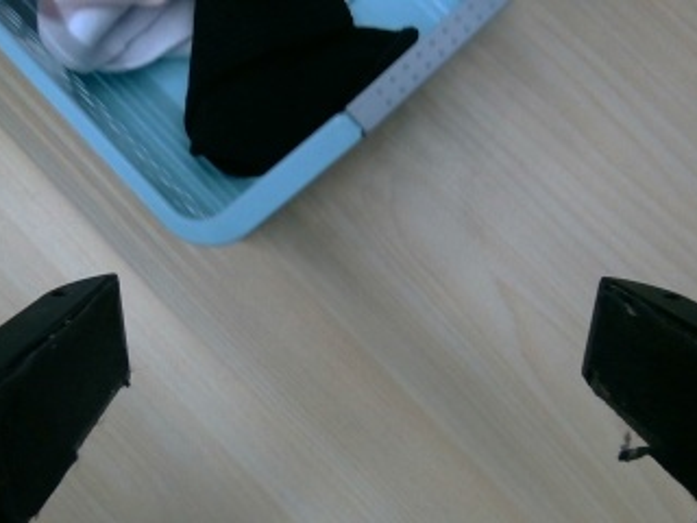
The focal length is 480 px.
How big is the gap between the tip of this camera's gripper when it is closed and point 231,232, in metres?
0.052

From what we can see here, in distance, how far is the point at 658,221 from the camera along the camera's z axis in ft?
0.799

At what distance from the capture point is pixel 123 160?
5.70 inches

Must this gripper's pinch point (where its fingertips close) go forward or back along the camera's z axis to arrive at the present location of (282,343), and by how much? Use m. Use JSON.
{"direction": "forward", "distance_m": 0.113}

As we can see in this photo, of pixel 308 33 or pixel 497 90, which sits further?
pixel 497 90

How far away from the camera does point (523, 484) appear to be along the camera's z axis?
0.748ft

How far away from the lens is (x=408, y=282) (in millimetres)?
232

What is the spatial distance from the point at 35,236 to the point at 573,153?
0.270 meters

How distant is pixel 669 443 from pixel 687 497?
0.211m

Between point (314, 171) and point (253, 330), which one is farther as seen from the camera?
point (253, 330)

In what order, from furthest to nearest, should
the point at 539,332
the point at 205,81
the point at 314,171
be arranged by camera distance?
the point at 539,332
the point at 205,81
the point at 314,171

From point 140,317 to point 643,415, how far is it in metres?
0.205

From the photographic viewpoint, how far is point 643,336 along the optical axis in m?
0.078

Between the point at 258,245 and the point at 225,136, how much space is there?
0.053 meters

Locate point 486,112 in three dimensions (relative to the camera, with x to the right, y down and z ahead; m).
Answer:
(0.068, -0.075, 0.242)

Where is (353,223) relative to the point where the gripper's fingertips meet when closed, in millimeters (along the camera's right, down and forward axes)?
(2, -25, 120)

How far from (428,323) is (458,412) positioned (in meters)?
0.044

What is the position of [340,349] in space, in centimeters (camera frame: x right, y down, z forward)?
(-0.4, 4.2, 22.7)

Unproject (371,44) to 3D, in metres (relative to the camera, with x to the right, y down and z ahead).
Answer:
(0.011, -0.105, 0.229)

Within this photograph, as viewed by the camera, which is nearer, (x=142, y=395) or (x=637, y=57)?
(x=142, y=395)

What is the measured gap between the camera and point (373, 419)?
22.6cm

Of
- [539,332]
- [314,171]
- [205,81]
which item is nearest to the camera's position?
[314,171]

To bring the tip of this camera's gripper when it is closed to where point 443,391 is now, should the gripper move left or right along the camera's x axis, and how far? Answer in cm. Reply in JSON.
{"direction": "right", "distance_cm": 4.4}

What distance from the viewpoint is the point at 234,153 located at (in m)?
0.211

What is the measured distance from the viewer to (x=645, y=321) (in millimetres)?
78

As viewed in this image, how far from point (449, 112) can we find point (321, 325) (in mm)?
124

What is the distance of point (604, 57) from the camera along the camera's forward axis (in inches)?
9.79
